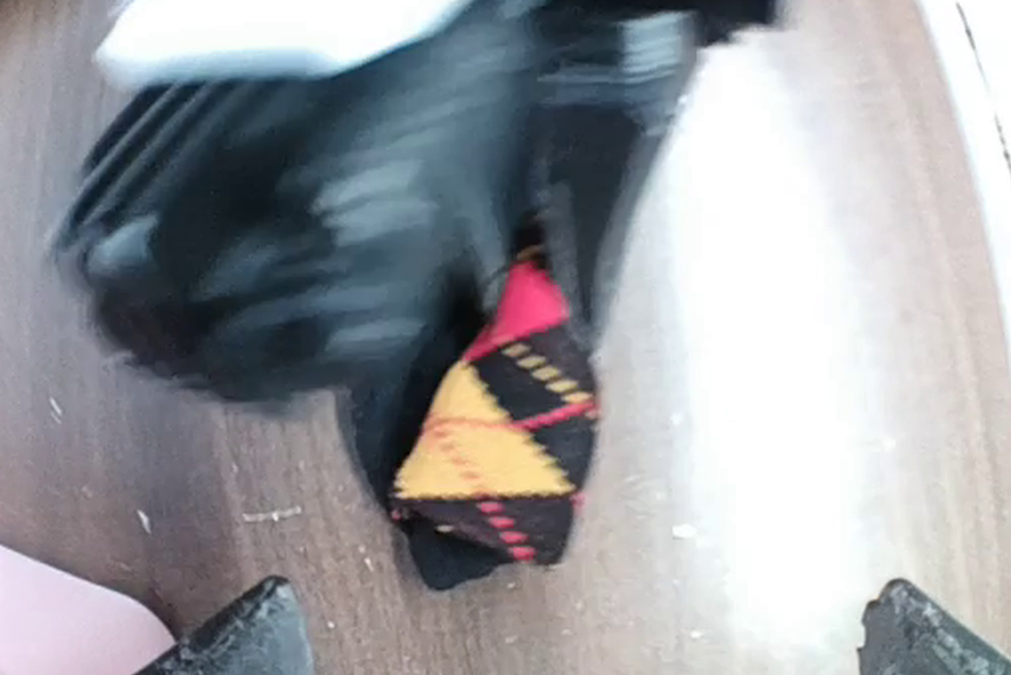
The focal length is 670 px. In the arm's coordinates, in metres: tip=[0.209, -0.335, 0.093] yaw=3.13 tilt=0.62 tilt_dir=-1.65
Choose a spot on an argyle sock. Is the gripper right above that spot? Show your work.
Argyle sock: pixel (492, 474)
Where the gripper would land: (569, 533)
Error right in the picture ≈ -0.018 m
Error up in the picture ≈ 0.021 m
Picture right, in the arm's axes = (cos(yaw), sin(yaw)) = (cos(3.13), sin(3.13)) = (-1.000, 0.012)
Picture up, in the arm's axes = (-sin(yaw), cos(yaw)) = (-0.012, -1.000)
Move = error right × picture right + error up × picture up = -0.018 × (-1.000, 0.012) + 0.021 × (-0.012, -1.000) = (0.018, -0.021) m
Goal = tip + move = (0.209, -0.335) + (0.018, -0.021) = (0.227, -0.356) m
Distance to move = √(0.018² + (-0.021)²) = 0.028 m
Lined up (within 0.02 m)? 0.028 ≥ 0.02, so no
